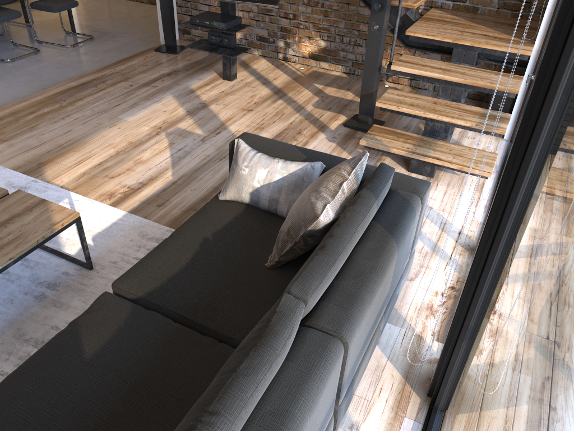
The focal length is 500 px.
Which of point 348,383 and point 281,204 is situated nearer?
point 348,383

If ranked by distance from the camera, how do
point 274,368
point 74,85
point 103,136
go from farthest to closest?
1. point 74,85
2. point 103,136
3. point 274,368

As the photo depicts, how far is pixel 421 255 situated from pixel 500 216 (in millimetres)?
1331

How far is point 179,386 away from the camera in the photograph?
1.57m

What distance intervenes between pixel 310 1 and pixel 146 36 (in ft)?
8.59

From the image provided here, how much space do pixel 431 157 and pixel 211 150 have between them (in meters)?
1.53

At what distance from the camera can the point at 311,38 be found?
498 cm

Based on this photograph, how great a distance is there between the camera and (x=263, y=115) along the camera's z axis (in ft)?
13.5

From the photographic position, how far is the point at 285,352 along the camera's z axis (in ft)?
4.45

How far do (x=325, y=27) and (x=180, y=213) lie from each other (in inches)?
112

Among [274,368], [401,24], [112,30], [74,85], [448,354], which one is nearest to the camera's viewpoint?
[274,368]

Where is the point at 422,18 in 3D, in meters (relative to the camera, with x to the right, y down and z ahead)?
(1.08, -1.63, 3.96)

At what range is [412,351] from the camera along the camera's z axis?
219 cm

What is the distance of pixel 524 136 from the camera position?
50.5 inches

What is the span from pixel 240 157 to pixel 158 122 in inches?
72.5

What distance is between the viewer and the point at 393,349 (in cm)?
220

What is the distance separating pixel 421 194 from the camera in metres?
2.16

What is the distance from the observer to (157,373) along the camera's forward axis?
1.60m

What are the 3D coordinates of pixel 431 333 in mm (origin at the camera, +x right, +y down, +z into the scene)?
(662, 506, 2280)

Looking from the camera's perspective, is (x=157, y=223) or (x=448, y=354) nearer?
(x=448, y=354)

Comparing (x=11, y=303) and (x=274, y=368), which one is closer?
(x=274, y=368)

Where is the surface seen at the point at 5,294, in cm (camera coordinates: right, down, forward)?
(-134, 34, 236)

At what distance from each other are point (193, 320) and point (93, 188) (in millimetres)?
1671
